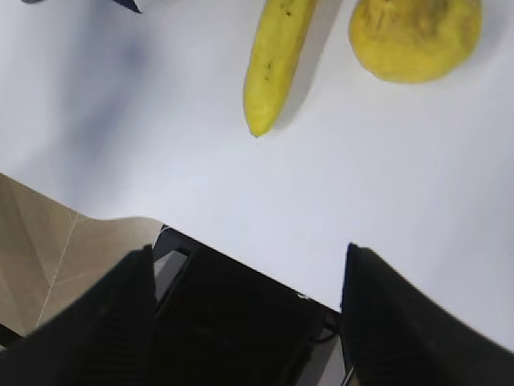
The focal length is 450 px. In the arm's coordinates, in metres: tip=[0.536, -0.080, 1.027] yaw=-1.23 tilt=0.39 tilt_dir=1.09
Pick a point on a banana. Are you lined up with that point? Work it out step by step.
Banana: pixel (276, 46)
Where the gripper would land: (318, 179)
Error right in the image ~ -0.026 m
Error up in the image ~ 0.088 m
Image right, in the arm's axes = (cos(yaw), sin(yaw)) = (cos(-1.23), sin(-1.23)) = (0.334, -0.942)
Image up, in the arm's axes = (-sin(yaw), cos(yaw)) = (0.942, 0.334)
Move = error right * image right + error up * image up = -0.026 * (0.334, -0.942) + 0.088 * (0.942, 0.334) = (0.074, 0.054) m
Goal = tip + move = (0.536, -0.080) + (0.074, 0.054) = (0.610, -0.026) m
Length of the move = sqrt(0.074**2 + 0.054**2) = 0.092 m
Lined up (within 0.02 m)? 0.092 >= 0.02, so no
